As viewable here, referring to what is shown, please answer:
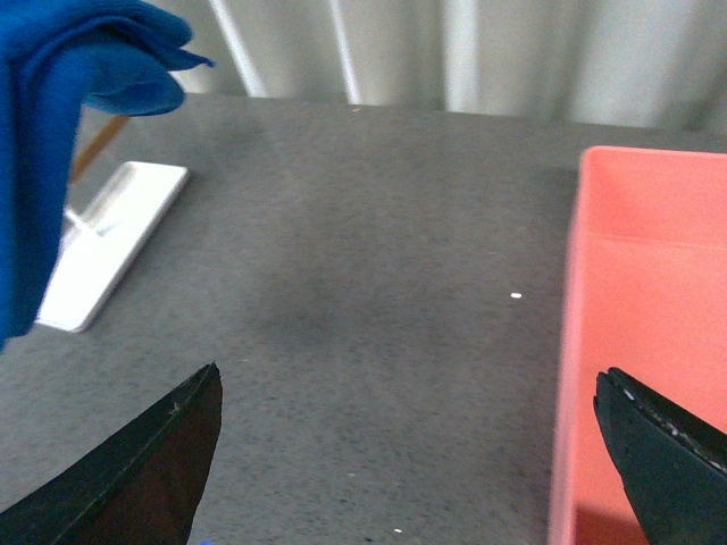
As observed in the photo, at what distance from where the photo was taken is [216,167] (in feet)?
2.021

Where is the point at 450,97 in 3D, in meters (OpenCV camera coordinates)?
(0.113, -0.238, 0.591)

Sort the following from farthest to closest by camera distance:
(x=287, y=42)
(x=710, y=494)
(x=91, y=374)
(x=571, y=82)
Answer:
(x=287, y=42) > (x=571, y=82) > (x=91, y=374) > (x=710, y=494)

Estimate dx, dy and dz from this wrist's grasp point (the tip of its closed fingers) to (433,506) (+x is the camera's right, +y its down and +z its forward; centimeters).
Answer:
(4.3, 14.7, 23.1)

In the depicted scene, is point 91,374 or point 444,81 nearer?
point 91,374

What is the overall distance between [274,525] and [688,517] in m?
0.330

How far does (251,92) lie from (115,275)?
34.9 centimetres

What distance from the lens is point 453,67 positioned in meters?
0.551

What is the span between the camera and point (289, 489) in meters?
0.356

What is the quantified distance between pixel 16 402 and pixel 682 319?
2.055ft

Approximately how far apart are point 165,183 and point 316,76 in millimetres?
265

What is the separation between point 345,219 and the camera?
51.7 centimetres

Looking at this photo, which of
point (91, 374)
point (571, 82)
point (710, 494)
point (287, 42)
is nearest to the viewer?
point (710, 494)

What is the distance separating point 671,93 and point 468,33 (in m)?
0.232

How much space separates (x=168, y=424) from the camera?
0.259ft

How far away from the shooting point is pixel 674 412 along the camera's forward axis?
81mm

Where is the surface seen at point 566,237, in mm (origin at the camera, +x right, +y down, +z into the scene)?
(202, -40, 450)

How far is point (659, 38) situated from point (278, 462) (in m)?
0.535

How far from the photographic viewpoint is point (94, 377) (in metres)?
0.451

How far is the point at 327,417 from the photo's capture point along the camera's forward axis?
0.386m

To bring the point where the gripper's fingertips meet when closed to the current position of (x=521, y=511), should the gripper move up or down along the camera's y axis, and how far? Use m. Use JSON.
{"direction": "down", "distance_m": 0.144}

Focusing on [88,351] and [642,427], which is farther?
[88,351]

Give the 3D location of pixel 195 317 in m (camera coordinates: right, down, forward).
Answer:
(-0.176, 0.041, 0.473)

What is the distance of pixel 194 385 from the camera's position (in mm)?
90

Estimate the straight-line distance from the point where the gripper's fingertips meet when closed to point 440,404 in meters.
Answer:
0.293

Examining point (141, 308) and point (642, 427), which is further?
point (141, 308)

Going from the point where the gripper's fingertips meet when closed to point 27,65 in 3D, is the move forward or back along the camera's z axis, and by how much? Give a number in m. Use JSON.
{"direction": "forward", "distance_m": 0.097}
